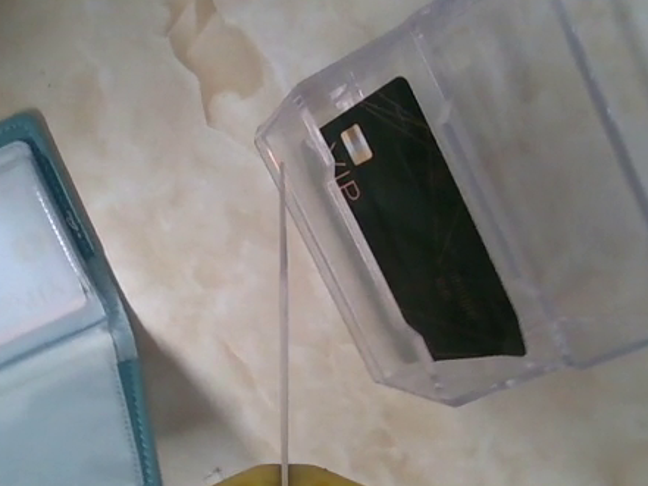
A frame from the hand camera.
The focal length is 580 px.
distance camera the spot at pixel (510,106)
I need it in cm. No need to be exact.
21 centimetres
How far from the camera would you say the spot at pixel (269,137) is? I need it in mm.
208 millimetres
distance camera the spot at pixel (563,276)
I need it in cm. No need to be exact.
21 centimetres
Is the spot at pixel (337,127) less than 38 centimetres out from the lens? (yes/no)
yes
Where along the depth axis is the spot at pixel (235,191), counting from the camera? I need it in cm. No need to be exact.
21 centimetres
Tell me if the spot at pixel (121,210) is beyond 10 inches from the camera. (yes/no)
no
